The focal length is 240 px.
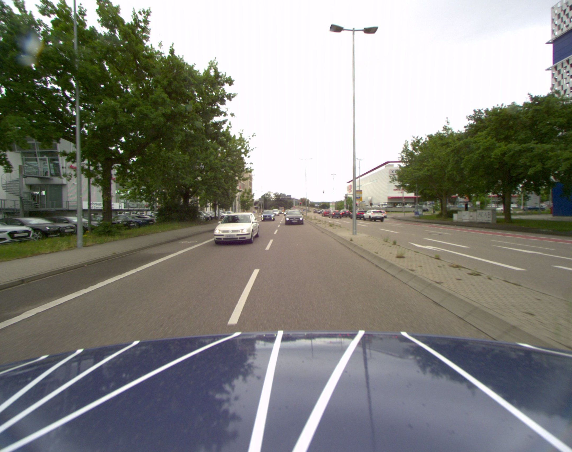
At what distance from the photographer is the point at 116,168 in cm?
1456

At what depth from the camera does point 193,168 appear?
77.1 ft

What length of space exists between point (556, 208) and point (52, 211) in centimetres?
6738

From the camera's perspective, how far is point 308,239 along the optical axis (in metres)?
12.8

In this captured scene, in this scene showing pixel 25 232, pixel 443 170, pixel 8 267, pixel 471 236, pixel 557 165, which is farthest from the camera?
pixel 443 170

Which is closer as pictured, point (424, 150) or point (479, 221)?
point (479, 221)

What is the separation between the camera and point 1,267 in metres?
6.92

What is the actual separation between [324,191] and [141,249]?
52459 mm

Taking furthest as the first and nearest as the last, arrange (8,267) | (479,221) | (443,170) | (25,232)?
(443,170)
(479,221)
(25,232)
(8,267)

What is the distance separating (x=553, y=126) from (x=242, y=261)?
3218 cm

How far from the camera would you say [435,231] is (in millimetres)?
19341

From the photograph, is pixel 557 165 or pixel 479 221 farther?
pixel 479 221

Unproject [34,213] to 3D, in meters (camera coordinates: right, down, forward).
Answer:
(-32.19, -1.61, 29.99)

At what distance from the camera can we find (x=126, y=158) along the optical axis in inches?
483

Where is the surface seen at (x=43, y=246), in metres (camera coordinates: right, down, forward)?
(-10.33, 0.84, 10.07)

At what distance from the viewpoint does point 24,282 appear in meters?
5.71

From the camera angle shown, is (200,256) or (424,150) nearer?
(200,256)

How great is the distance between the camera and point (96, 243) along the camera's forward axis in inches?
432

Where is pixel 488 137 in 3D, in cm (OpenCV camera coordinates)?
(1976, -862, 2332)

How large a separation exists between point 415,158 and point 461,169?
9.72 meters

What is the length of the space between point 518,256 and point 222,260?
10546 mm

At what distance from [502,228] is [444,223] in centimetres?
778

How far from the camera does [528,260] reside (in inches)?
324
